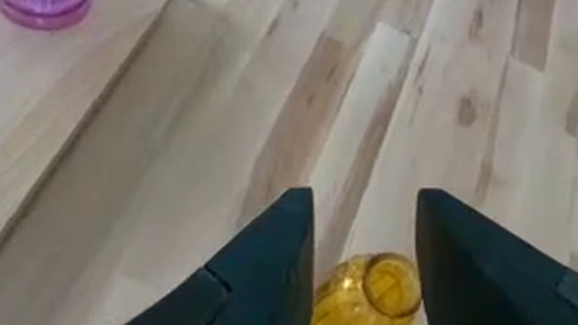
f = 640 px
Point (563, 298) has a depth from the camera of 6.8 cm.
Comparing point (547, 57) and point (138, 245), the smaller distance from the camera belongs to point (138, 245).
When point (400, 310) and point (281, 2) are compared by distance to the camera, the closer is point (400, 310).
Point (524, 55) has a depth from the camera of 63.7 cm.
The distance between the lens and point (432, 126) is 55.8 cm.
The distance of point (547, 57) from point (281, 2) is about 28.8 cm.
Between point (400, 310) and point (138, 245), the distance is 18.6 cm.
Going straight from point (524, 55) to point (432, 126) covers 16.0 cm.
